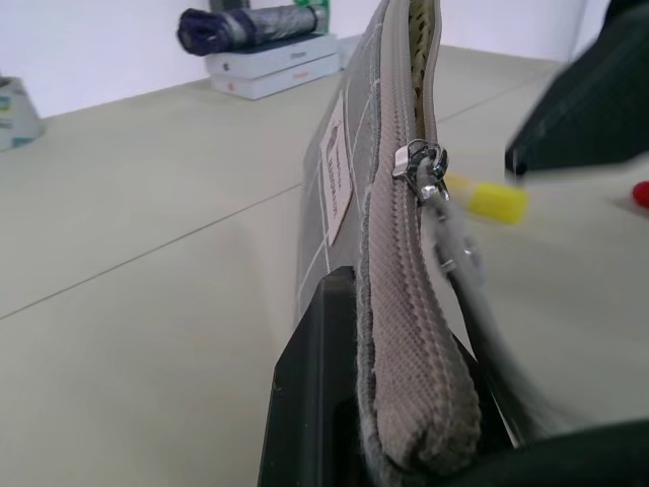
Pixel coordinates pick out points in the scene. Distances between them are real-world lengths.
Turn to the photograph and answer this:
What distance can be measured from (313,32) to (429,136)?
0.611 meters

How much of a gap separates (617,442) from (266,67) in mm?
553

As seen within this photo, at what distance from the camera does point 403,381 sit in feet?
0.187

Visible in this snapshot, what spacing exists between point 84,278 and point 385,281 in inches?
9.76

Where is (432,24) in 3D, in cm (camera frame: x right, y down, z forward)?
(3.0, -6.2, 11.1)

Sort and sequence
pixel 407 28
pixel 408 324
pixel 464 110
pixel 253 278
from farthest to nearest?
pixel 464 110 > pixel 253 278 > pixel 407 28 > pixel 408 324

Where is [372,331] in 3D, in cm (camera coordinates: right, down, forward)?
(0.7, 1.3, 6.2)

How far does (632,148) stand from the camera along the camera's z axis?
8.4 cm

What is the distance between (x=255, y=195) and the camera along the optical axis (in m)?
0.324

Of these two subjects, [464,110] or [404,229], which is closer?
[404,229]

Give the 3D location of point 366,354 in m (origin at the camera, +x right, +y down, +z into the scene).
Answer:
(0.006, 0.016, 0.061)

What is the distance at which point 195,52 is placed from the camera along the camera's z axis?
0.503 meters

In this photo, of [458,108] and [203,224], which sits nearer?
[203,224]

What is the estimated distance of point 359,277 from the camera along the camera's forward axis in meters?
0.070

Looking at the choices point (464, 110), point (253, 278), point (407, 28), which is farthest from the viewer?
point (464, 110)

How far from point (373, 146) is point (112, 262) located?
23.0 centimetres

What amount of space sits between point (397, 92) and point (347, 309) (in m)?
0.056

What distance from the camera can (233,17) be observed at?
0.513m

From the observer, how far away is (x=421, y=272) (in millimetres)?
65

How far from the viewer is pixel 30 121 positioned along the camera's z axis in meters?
0.462

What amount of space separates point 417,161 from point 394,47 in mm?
46

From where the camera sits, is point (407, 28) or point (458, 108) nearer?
point (407, 28)

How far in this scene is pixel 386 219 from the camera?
0.237 feet
